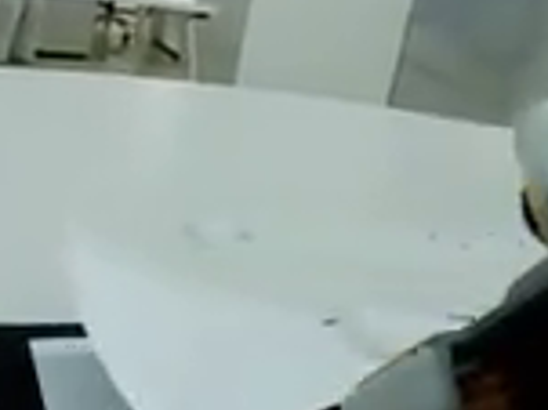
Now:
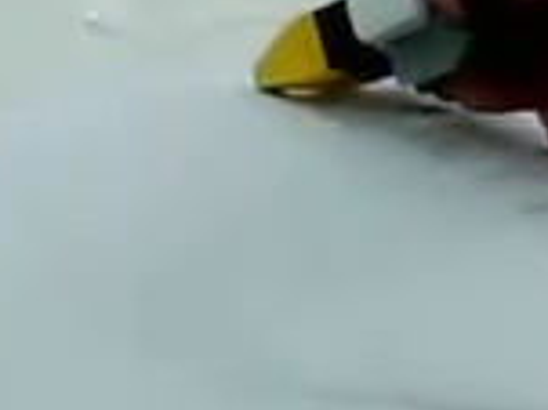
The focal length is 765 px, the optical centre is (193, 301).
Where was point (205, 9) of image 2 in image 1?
[284, 232]
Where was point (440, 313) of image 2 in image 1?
out of view
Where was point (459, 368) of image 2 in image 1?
out of view
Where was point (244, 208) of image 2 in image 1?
out of view
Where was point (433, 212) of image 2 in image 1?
out of view
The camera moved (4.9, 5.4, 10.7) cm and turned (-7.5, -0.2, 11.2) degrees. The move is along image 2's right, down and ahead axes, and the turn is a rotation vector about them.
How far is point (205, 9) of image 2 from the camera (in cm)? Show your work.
Same point in image 1: (284, 232)
Lens distortion: too large to triangulate
Depth ≈ 51.7 cm
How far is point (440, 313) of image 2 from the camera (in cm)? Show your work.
Same point in image 1: out of view, so can't triangulate
Depth ≈ 19.7 cm
